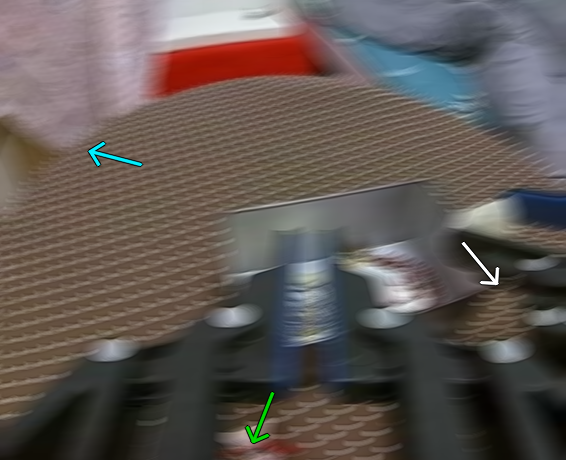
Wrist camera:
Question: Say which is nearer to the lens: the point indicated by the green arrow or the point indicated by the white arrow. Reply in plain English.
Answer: The point indicated by the white arrow is nearer the lens.

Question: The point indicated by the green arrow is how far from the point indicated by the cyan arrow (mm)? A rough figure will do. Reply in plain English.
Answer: Just about 319 millimeters.

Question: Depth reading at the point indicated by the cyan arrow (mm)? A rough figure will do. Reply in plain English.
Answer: I'd estimate 372 millimeters.

